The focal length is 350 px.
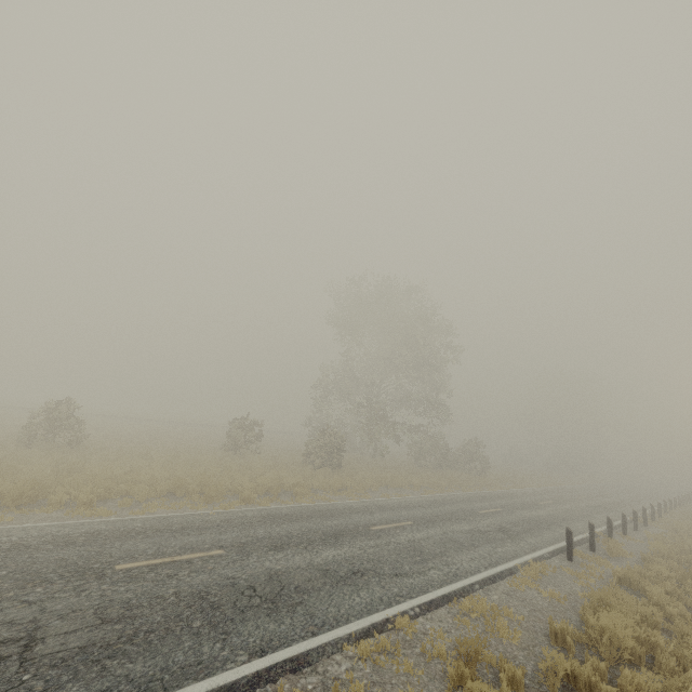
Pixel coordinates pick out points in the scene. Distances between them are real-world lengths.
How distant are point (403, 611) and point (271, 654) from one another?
2.94 meters

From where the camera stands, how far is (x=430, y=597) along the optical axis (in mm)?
7605

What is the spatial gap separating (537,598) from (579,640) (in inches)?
69.3

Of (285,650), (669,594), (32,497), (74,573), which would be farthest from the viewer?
(32,497)

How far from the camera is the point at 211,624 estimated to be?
5.59 meters

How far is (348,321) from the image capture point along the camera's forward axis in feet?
108

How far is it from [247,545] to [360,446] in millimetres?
31387

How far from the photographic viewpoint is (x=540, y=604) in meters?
8.27

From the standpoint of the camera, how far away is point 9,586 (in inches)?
228

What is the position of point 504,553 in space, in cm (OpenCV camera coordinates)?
(510, 667, 1115)

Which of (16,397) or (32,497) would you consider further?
(16,397)

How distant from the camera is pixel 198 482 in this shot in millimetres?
14555

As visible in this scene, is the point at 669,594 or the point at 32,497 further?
the point at 32,497

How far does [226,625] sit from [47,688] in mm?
2276

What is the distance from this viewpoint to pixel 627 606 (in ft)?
24.5

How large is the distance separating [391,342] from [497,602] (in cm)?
2508

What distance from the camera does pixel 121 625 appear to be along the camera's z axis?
5.25 m

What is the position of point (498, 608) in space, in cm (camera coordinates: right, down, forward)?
(347, 595, 785)

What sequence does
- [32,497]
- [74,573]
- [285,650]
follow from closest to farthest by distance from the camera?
1. [285,650]
2. [74,573]
3. [32,497]

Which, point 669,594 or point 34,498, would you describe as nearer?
point 669,594
